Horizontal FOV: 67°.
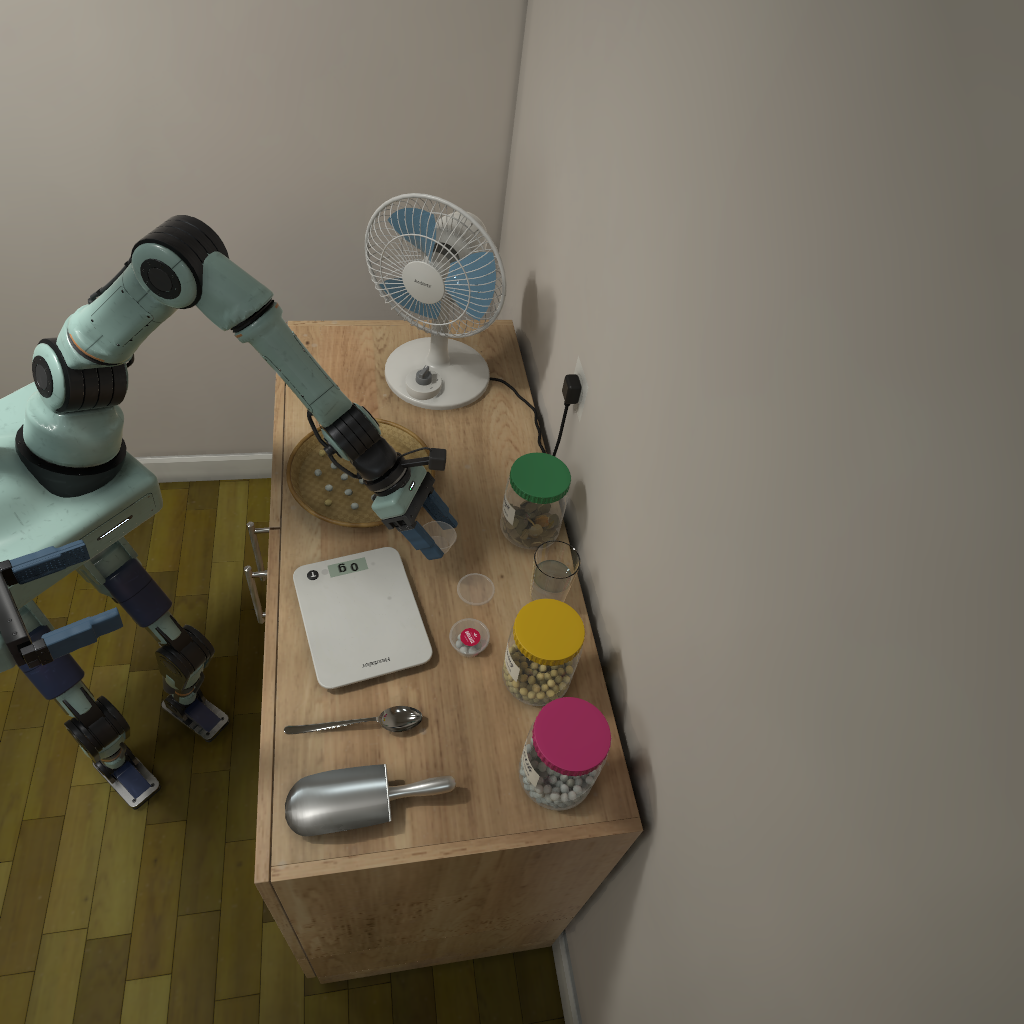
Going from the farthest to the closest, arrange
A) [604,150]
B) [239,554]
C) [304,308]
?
[239,554], [304,308], [604,150]

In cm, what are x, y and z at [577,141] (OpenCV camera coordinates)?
(10.3, -58.5, 121.0)

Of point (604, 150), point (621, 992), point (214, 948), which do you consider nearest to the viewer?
point (604, 150)

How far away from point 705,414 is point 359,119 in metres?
1.179

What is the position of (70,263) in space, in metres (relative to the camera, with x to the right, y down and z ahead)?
(-1.001, -0.563, 1.738)

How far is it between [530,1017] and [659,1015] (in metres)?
0.630

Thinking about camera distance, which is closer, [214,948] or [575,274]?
[575,274]

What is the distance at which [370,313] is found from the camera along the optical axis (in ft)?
6.469

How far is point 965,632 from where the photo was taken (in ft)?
1.558

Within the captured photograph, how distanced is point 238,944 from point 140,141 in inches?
65.16

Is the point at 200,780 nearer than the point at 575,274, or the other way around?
the point at 575,274

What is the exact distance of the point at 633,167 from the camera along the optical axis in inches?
38.61

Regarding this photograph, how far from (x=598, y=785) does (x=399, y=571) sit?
1.451 ft

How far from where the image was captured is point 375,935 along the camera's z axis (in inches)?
50.06

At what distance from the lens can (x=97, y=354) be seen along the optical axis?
105.7 cm

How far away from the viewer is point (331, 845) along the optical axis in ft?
3.182

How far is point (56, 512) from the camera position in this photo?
119.0 cm

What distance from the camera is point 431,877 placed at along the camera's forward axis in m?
1.040

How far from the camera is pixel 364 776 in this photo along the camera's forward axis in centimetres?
100.9

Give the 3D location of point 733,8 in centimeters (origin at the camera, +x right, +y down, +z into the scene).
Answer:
(20.6, -46.8, 71.3)

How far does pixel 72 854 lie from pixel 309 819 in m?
1.012

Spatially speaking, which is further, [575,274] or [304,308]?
[304,308]

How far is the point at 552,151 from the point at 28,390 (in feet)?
3.257
